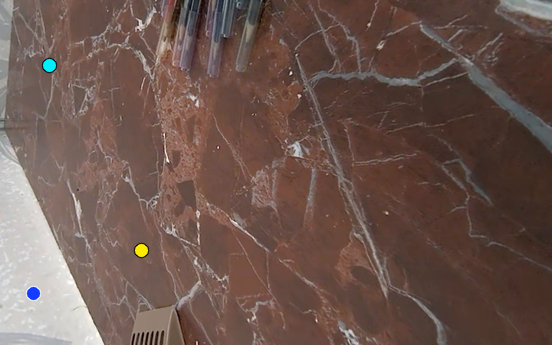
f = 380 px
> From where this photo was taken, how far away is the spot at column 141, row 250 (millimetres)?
398 mm.
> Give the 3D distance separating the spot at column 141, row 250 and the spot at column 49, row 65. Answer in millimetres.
355 mm.
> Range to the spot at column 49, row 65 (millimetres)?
548 mm.
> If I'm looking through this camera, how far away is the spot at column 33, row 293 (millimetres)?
544 mm.
